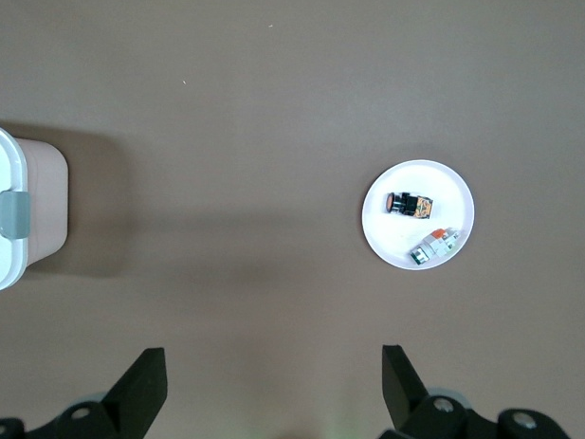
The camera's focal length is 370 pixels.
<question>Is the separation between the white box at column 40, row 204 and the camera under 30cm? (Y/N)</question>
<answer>N.</answer>
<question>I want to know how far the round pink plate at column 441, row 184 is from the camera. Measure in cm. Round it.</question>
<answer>It's about 61cm away.</answer>
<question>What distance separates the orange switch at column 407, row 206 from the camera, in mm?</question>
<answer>592mm or so.</answer>
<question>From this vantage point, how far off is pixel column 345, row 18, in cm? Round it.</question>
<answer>58cm from the camera.</answer>
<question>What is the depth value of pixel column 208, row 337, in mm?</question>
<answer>Its depth is about 677mm.</answer>
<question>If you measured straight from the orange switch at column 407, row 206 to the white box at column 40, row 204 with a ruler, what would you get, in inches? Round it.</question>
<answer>I'd say 22in.</answer>
